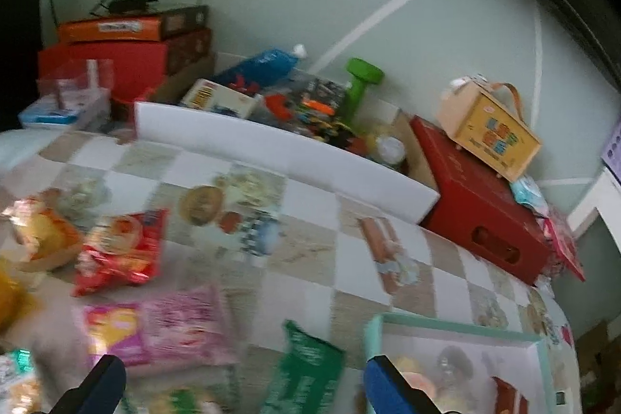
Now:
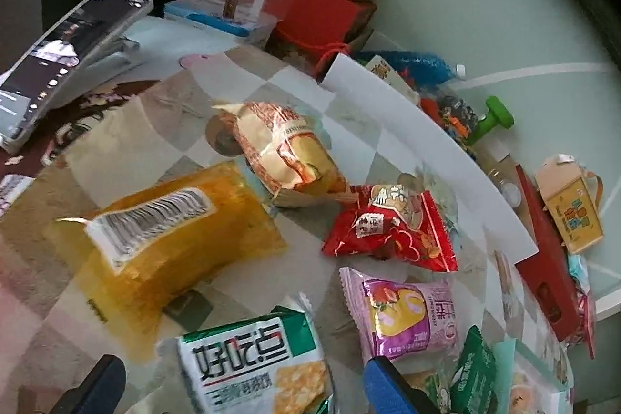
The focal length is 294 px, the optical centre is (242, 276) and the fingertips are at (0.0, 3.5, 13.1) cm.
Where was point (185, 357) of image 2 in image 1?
out of view
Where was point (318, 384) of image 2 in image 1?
[33, 395]
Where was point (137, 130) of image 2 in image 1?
out of view
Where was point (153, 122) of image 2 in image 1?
out of view
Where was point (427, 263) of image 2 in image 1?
[133, 278]
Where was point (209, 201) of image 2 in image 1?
out of view
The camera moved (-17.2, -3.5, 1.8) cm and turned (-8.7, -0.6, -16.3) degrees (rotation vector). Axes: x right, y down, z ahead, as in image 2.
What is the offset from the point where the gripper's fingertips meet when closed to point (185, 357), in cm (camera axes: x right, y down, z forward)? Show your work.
In image 1: out of view, so can't triangulate
Depth ≈ 11.8 cm
Right of the camera ≈ -2.4 cm
Down from the camera ≈ 3.4 cm
Offset = (right, down, depth) - fingertips = (-2.4, 3.4, 11.8) - (0.0, 3.5, 13.1) = (-2.4, -0.1, -1.3) cm
Is that point where the fingertips would close? maybe
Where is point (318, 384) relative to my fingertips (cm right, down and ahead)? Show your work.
In image 1: (33, 395)
Lens distortion: too large to triangulate
Depth ≈ 12.4 cm
Right of the camera ≈ 3.4 cm
Down from the camera ≈ 4.9 cm
Offset = (right, down, depth) - fingertips = (3.4, 4.9, 12.4) - (0.0, 3.5, 13.1) = (3.4, 1.4, -0.7) cm
Is that point where the fingertips would close? maybe
